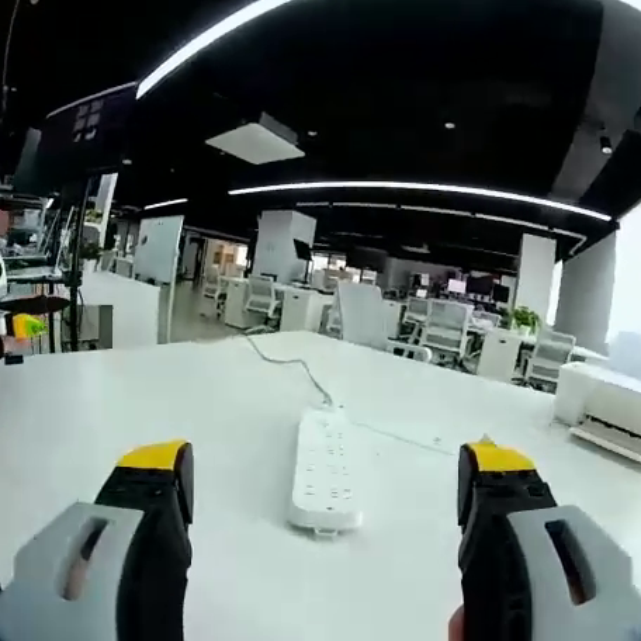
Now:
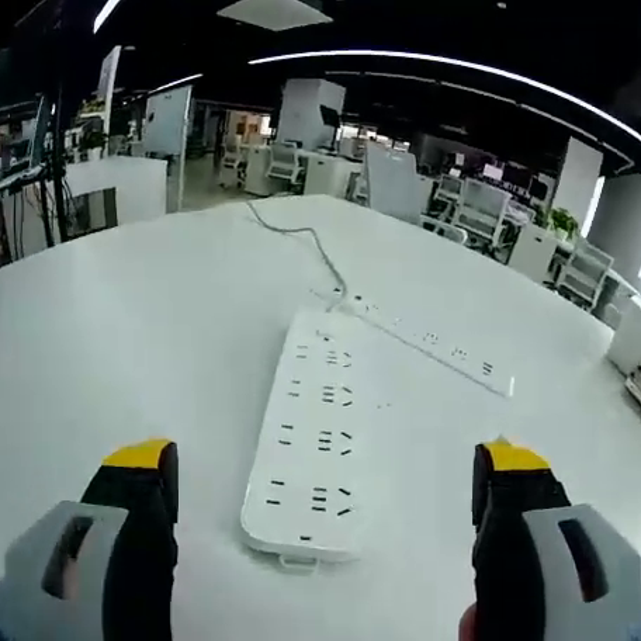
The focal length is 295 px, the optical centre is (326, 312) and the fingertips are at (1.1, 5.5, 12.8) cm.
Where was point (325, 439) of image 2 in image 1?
[333, 469]
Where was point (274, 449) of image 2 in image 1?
[304, 472]
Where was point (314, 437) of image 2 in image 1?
[326, 468]
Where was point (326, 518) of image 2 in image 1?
[339, 499]
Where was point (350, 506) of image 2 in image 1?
[353, 495]
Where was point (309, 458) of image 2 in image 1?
[326, 476]
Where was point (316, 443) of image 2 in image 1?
[328, 470]
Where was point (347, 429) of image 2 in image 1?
[345, 465]
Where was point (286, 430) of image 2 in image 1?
[310, 465]
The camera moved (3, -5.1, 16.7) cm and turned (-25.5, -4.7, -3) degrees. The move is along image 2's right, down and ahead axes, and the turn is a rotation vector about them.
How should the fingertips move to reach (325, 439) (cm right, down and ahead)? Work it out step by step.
Match in image 1: (333, 469)
Lens distortion: too large to triangulate
Estimated depth: about 18.1 cm
Right of the camera: about 0.0 cm
Down from the camera: about 8.3 cm
Offset = (right, down, depth) - fingertips = (0.0, 8.3, 18.1) - (1.1, 5.5, 12.8) = (-1.1, 2.8, 5.3) cm
Between the fingers? no
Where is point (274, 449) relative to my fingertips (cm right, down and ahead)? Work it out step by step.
Match in image 1: (304, 472)
Lens distortion: too large to triangulate
Estimated depth: about 16.8 cm
Right of the camera: about -3.2 cm
Down from the camera: about 8.5 cm
Offset = (right, down, depth) - fingertips = (-3.2, 8.5, 16.8) - (1.1, 5.5, 12.8) = (-4.3, 3.0, 4.0) cm
Between the fingers? no
